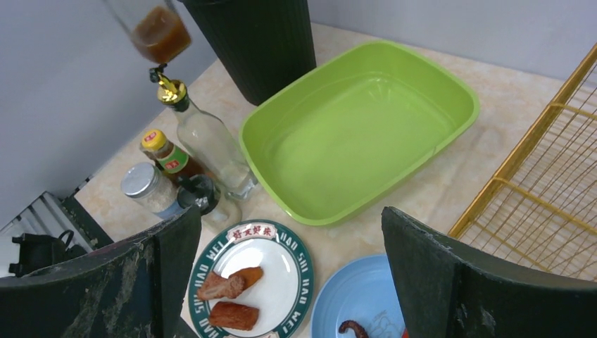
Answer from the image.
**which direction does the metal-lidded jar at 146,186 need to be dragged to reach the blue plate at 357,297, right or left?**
right

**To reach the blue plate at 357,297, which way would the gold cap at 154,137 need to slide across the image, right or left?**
right

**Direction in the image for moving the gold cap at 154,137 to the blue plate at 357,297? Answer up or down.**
down

